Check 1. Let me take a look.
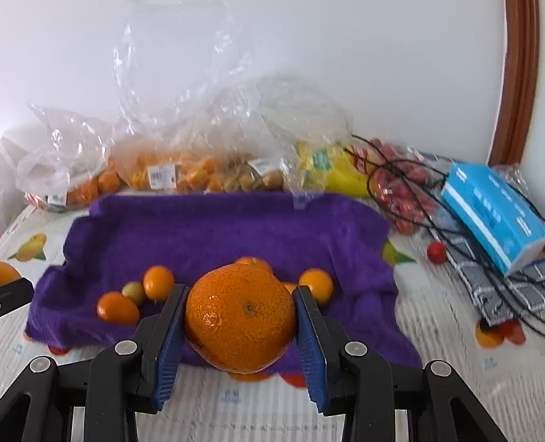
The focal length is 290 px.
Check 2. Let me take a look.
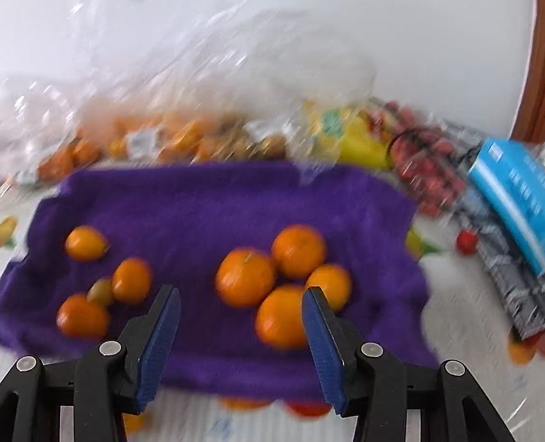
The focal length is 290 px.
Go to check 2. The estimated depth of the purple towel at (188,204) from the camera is 11.9in.
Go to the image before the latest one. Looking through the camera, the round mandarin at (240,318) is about 3.8in away.
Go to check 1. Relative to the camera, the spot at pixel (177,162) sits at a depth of 16.2in.
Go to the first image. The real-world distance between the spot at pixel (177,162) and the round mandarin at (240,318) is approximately 14.3in.
